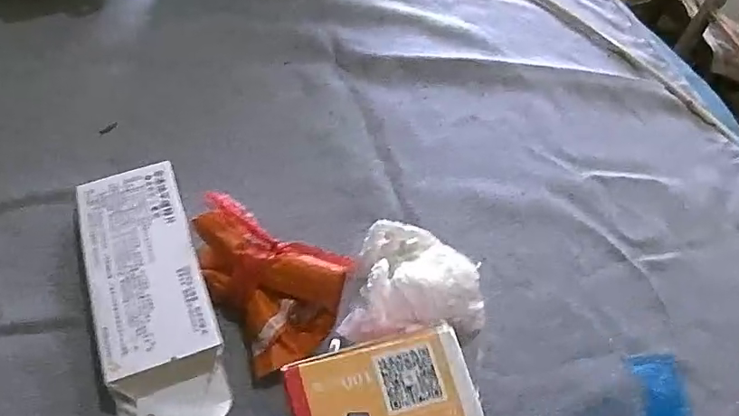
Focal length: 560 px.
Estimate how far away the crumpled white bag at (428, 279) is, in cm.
20.2
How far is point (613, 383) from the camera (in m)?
0.25
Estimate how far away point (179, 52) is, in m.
0.32
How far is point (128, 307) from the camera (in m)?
0.20
